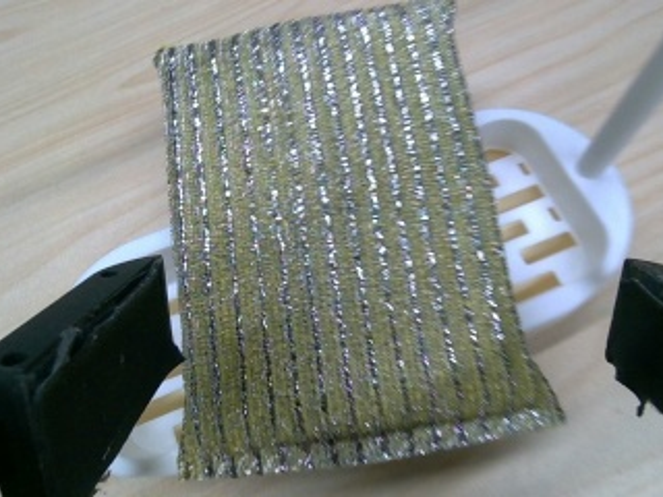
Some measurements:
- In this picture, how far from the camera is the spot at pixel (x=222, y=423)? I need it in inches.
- approximately 4.2 inches
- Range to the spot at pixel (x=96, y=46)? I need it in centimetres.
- approximately 19.6 centimetres
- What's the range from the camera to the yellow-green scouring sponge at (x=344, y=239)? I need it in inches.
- approximately 4.5 inches
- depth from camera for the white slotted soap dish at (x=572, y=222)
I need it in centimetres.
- approximately 12.8 centimetres
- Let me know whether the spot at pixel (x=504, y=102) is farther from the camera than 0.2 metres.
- no
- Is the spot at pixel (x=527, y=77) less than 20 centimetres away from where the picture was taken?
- yes
